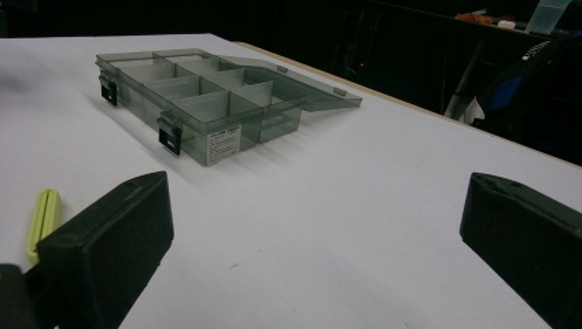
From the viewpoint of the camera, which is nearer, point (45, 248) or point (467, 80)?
point (45, 248)

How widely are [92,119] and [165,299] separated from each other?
21.6 cm

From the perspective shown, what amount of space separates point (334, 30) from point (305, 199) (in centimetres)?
139.4

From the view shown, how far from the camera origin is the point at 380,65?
189.0 cm

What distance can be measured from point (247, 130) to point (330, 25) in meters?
1.340

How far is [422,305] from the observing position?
0.170 m

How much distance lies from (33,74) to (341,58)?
1.826 meters

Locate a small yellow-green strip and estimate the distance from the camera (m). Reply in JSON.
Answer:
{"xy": [43, 221], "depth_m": 0.165}

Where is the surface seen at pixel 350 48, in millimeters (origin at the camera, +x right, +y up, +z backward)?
(385, 739, -1904)

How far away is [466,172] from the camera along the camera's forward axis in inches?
12.30

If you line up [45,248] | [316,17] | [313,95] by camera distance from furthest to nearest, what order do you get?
[316,17]
[313,95]
[45,248]

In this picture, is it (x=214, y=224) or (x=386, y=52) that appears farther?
(x=386, y=52)

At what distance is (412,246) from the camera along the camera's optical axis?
20.9 cm

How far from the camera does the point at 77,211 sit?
0.188 metres

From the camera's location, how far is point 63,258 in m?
0.052

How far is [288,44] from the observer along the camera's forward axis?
149.9cm

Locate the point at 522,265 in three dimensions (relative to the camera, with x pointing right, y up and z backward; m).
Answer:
(0.055, -0.024, -0.070)

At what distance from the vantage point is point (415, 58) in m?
1.793
